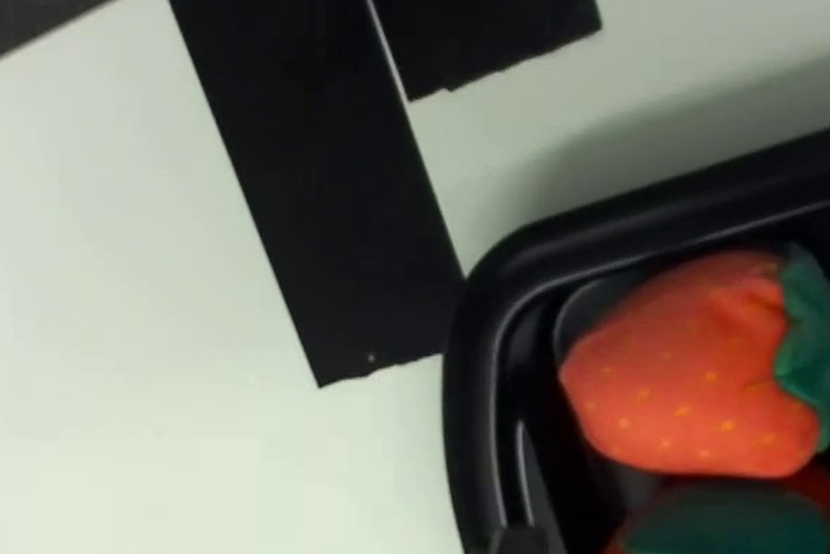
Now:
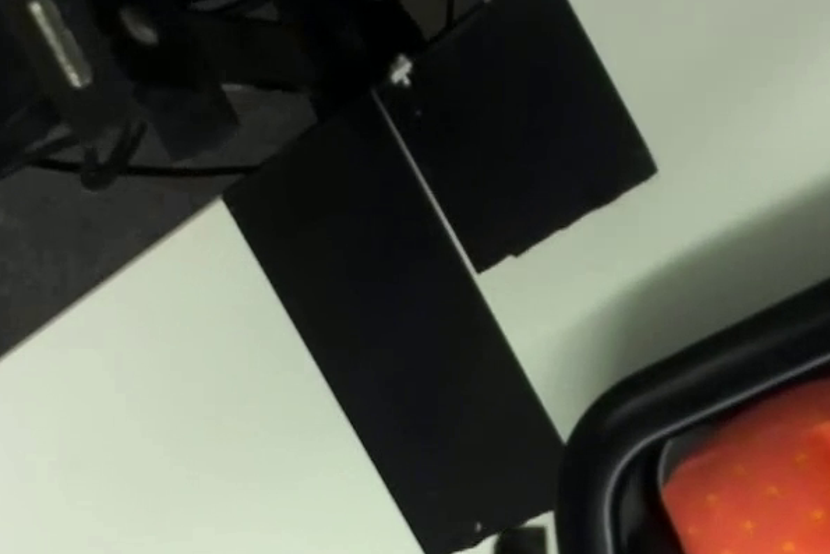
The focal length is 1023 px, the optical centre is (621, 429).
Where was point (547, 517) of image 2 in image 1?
[438, 354]
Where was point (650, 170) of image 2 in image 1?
[595, 27]
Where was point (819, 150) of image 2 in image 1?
[760, 32]
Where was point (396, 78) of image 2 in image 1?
out of view
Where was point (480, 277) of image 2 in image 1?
[411, 106]
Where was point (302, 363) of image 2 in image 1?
[219, 166]
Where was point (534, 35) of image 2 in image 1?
out of view
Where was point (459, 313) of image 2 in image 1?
[384, 140]
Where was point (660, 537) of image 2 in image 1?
[546, 387]
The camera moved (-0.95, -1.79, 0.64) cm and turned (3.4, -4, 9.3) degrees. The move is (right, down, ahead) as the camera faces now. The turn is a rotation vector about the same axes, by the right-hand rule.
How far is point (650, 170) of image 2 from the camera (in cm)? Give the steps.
Match in image 1: (595, 27)
Lens distortion: small
With the camera's turn undone = (595, 27) rotated by (-3.4, 4, -9.3) degrees = (608, 99)
Shift in y = 99 - 170 = -71 px
Pixels from centre = 99 - 429 = -330 px
Depth = (focal length * move down - pixels from centre * move ahead) / shift = (1023 * (-1.79) - (-330) * 0.64) / (-71) = (-1831.17 - (-211.2)) / (-71) = -1619.97 / (-71) = 22.8 cm
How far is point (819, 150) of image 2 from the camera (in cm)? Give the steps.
Match in image 1: (760, 32)
Lens distortion: small
With the camera's turn undone = (760, 32) rotated by (-3.4, 4, -9.3) degrees = (769, 74)
Shift in y = 74 - 150 = -76 px
Pixels from centre = 74 - 429 = -355 px
Depth = (focal length * move down - pixels from centre * move ahead) / shift = (1023 * (-1.79) - (-355) * 0.64) / (-76) = (-1831.17 - (-227.2)) / (-76) = -1603.97 / (-76) = 21.1 cm
